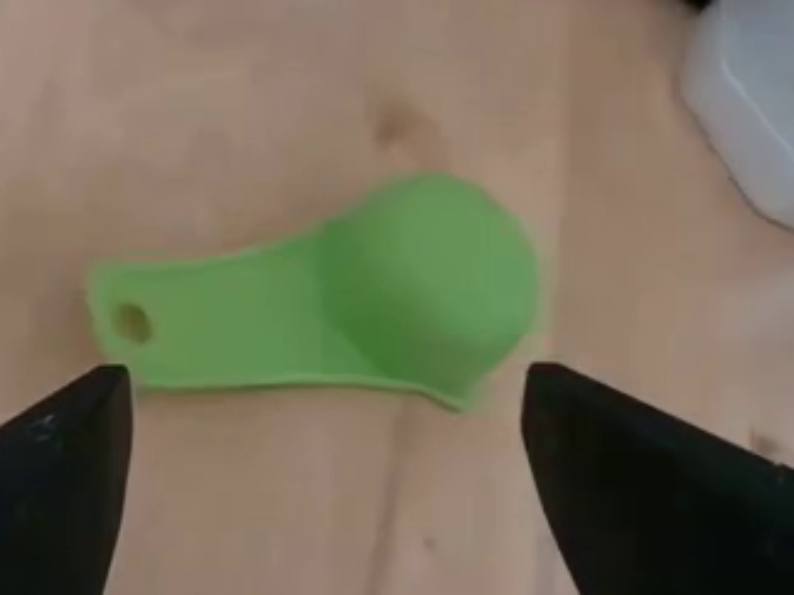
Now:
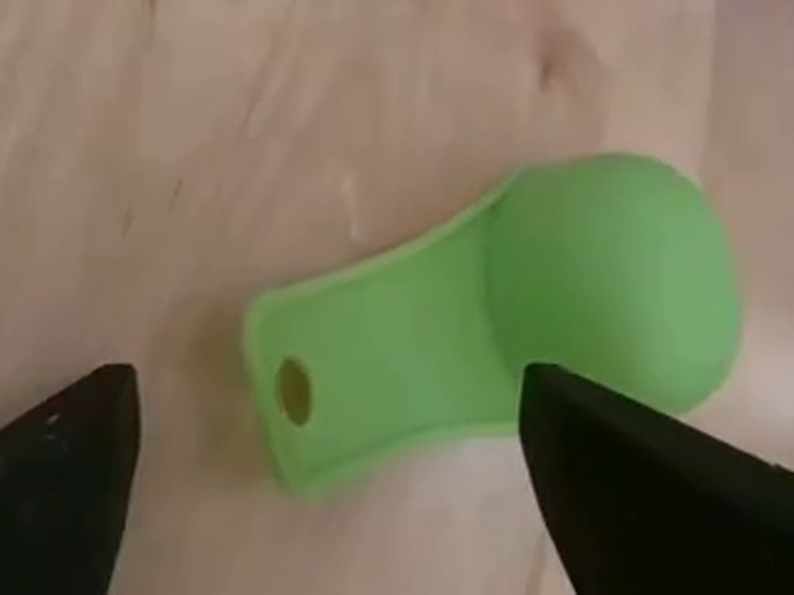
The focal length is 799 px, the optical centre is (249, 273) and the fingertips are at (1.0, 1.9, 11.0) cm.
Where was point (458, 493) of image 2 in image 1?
[309, 418]
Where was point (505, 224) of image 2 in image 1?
[333, 233]
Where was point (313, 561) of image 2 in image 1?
[174, 458]
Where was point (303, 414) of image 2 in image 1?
[141, 339]
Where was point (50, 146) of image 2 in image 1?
out of view
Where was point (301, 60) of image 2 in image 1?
[162, 137]
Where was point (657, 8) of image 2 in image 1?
[500, 87]
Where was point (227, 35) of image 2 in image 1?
[102, 127]
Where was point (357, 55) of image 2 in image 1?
[209, 131]
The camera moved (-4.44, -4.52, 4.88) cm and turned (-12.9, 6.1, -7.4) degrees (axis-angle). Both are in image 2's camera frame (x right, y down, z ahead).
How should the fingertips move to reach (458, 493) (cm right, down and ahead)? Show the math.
Match in image 1: (309, 418)
Lens distortion: small
Corrected for the turn = (309, 418) rotated by (12.9, -6.1, 7.4) degrees = (216, 238)
Parallax in y = 238 - 493 = -255 px
Pixels from centre = 238 - 273 = -35 px
Depth = (focal length × move down - pixels from centre × move ahead) / parallax = (799 × (-4.52) - (-35) × 4.88) / (-255) = (-3611.48 - (-170.8)) / (-255) = -3440.68 / (-255) = 13.5 cm
Right of the camera = (x - centre x) × depth / focal length = (458 - 249) × 13.5 / 799 = 3.5 cm
Down from the camera = (y - centre y) × depth / focal length = (493 - 273) × 13.5 / 799 = 3.7 cm
Offset = (right, down, depth) - fingertips = (3.5, 3.7, 13.5) - (1.0, 1.9, 11.0) = (2.5, 1.8, 2.5) cm
Would the fingertips close on that exact spot? no
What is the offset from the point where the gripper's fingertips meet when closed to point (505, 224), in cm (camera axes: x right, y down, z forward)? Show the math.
Match in image 1: (333, 233)
Lens distortion: small
Corrected for the turn = (333, 233) rotated by (12.9, -6.1, 7.4) degrees = (265, 55)
Parallax in x = 265 - 505 = -240 px
Pixels from centre = 265 - 249 = 16 px
Depth = (focal length × move right - pixels from centre × move ahead) / parallax = (799 × (-4.44) - 16 × 4.88) / (-240) = (-3547.56 - 78.08) / (-240) = -3625.64 / (-240) = 15.1 cm
Right of the camera = (x - centre x) × depth / focal length = (505 - 249) × 15.1 / 799 = 4.8 cm
Down from the camera = (y - centre y) × depth / focal length = (224 - 273) × 15.1 / 799 = -0.9 cm
Offset = (right, down, depth) - fingertips = (4.8, -0.9, 15.1) - (1.0, 1.9, 11.0) = (3.8, -2.8, 4.1) cm
Would the fingertips close on that exact spot? no
